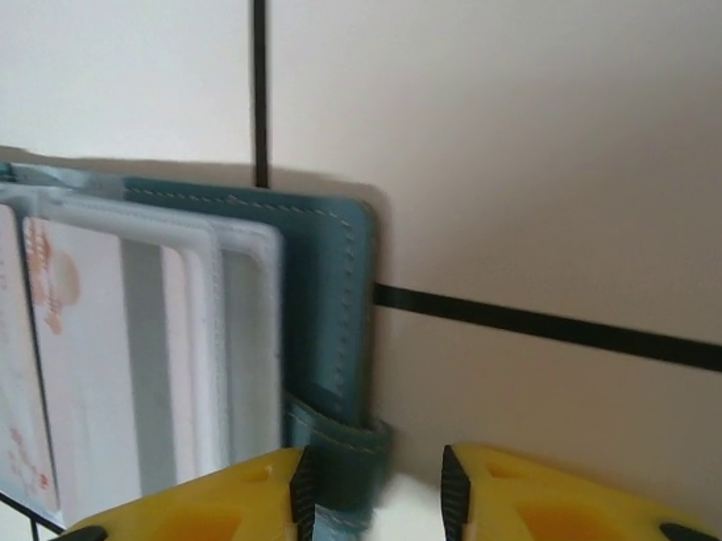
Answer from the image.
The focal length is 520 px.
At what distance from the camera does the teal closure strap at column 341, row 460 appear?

4 in

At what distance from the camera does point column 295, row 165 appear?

4 in

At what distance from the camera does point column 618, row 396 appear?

3 in

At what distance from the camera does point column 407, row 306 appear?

4 in

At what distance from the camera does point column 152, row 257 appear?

4 in

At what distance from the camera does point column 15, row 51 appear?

5 in

